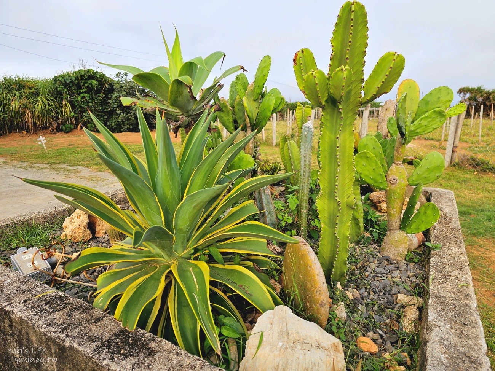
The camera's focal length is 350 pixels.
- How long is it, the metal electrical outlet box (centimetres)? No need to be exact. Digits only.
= 14
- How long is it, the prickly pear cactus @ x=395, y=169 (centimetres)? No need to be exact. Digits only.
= 65
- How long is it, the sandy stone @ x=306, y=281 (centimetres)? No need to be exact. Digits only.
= 26
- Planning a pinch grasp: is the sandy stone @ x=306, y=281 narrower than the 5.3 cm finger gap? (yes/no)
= No.
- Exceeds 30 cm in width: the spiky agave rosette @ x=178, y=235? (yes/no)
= Yes.
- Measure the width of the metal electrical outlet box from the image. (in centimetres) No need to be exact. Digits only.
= 10
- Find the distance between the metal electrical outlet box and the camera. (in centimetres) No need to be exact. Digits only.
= 115
